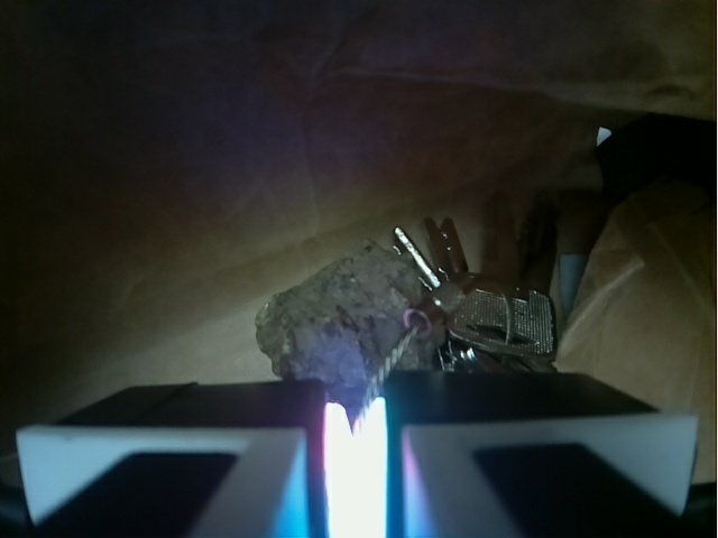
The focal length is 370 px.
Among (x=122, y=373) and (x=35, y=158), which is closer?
(x=35, y=158)

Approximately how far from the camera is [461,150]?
0.096 m

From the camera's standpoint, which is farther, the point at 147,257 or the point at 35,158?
the point at 147,257

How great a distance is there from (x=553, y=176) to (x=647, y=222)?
0.095ft

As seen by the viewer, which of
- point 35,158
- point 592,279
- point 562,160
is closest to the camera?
point 35,158

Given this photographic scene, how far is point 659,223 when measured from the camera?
0.096 meters

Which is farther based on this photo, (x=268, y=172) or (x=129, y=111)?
(x=268, y=172)

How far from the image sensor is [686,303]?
0.302ft

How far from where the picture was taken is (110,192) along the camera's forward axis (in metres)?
0.072

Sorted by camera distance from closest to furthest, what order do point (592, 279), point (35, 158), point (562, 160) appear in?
point (35, 158) → point (592, 279) → point (562, 160)

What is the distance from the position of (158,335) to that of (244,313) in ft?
0.070

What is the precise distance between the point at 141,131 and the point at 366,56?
0.141 ft

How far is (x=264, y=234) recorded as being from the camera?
93mm

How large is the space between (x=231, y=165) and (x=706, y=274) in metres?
0.125

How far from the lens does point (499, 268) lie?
3.83 inches

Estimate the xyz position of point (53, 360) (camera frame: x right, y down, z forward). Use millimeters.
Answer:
(-69, 21, 84)

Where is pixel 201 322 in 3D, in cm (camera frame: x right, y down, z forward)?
(-3.5, 1.2, 9.3)

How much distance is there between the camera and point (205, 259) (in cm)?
9.0

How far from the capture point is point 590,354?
91 millimetres

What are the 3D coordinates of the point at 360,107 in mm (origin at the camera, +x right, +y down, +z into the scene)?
(4, -35, 77)

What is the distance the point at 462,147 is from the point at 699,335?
0.082m

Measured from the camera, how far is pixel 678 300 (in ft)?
0.303

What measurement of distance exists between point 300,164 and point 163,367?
60 millimetres
